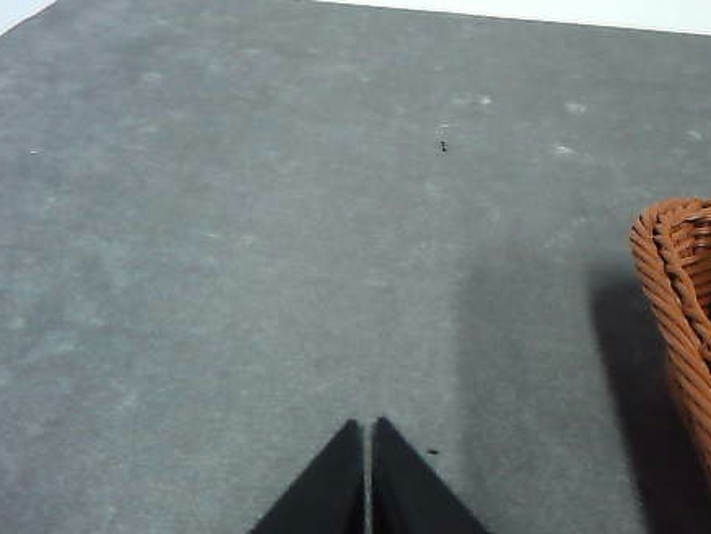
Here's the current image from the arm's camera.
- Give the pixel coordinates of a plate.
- I can't tell, because I don't see any plate.
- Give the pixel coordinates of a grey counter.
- x=243, y=243
